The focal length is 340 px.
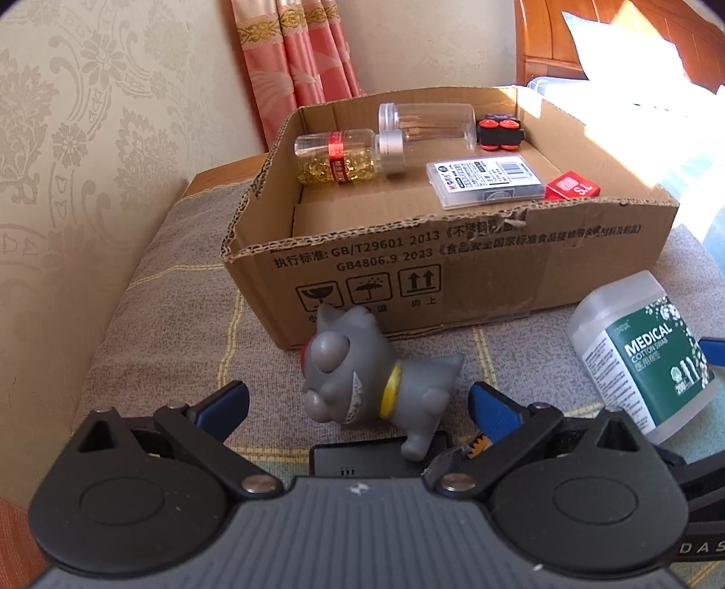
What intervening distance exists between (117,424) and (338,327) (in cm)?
9.7

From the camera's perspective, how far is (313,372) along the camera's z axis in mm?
145

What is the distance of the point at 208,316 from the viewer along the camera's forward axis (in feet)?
0.752

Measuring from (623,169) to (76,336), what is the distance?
0.441m

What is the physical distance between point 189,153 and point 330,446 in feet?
1.558

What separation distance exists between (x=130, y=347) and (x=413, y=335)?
0.210 m

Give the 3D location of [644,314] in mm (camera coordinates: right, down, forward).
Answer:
(144, 5, 125)

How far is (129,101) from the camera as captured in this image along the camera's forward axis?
27.6cm

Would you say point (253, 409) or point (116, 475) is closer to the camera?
point (116, 475)

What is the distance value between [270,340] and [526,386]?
15.6 cm

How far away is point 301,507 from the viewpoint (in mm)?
52

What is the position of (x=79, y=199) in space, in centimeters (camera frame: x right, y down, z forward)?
(-25.4, -9.6, 21.8)

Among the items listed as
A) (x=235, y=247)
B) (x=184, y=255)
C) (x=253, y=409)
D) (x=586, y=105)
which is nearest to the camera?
(x=235, y=247)

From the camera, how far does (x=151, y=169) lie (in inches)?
13.23

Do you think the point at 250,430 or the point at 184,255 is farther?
the point at 184,255

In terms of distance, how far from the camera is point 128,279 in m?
0.292

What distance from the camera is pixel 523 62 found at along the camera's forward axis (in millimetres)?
918

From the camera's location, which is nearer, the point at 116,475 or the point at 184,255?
the point at 116,475

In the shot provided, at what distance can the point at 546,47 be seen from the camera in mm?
831

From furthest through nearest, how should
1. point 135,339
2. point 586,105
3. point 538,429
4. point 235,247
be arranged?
point 586,105 > point 135,339 > point 235,247 > point 538,429

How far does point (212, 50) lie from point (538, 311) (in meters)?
0.711

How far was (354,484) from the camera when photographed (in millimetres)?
59

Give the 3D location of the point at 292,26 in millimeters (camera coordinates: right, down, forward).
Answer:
(-147, -627, 562)
